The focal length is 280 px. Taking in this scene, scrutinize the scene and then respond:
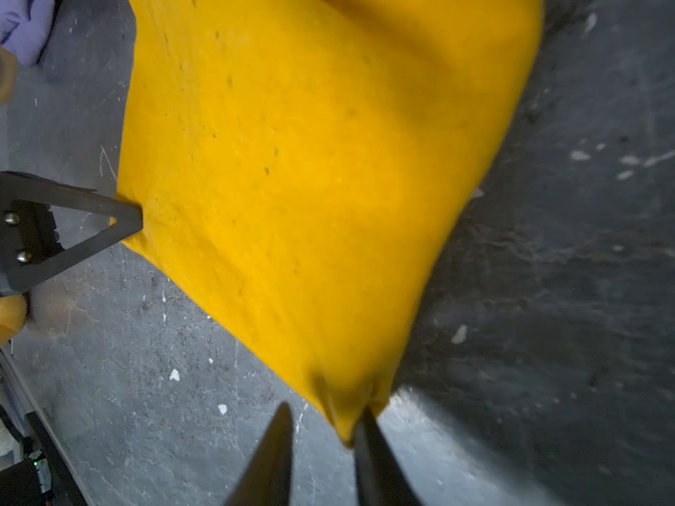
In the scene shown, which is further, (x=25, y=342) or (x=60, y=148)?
(x=25, y=342)

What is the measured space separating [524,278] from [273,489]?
87mm

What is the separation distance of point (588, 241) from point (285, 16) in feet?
0.369

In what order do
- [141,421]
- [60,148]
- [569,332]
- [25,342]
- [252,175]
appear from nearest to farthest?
1. [569,332]
2. [252,175]
3. [141,421]
4. [60,148]
5. [25,342]

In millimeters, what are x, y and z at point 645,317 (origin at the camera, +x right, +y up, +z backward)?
(80, -16, -76)

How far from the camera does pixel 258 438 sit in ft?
0.508

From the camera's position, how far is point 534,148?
3.39 inches

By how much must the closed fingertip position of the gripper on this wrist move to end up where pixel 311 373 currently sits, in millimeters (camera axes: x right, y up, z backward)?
(-9, 2, -27)

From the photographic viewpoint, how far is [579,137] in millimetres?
81

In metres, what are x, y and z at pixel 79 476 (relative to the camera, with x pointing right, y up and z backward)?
(-0.293, -0.238, -0.313)

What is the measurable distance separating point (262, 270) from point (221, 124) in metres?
0.064

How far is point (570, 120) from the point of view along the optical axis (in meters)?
0.082

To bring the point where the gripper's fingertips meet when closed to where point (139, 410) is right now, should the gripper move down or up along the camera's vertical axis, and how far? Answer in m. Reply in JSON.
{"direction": "down", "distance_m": 0.070}

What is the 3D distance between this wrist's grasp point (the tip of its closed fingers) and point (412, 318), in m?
0.043

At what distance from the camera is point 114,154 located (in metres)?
0.228

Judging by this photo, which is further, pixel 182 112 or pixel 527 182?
pixel 182 112

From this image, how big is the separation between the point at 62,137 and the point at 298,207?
0.345 m

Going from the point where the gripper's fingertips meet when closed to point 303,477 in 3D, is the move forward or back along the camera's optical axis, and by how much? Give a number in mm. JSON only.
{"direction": "forward", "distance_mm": 44}

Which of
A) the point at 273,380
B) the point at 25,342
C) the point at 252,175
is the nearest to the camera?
the point at 252,175

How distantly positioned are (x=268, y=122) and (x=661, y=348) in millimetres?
134

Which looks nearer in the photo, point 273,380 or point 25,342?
point 273,380

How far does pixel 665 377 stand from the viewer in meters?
0.075

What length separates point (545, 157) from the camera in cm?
8.5

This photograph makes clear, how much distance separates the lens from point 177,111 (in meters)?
0.154

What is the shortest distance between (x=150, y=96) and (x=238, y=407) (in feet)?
0.599

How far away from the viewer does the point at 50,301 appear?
340 millimetres

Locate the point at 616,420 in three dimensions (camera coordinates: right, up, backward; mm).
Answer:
(76, -43, -80)
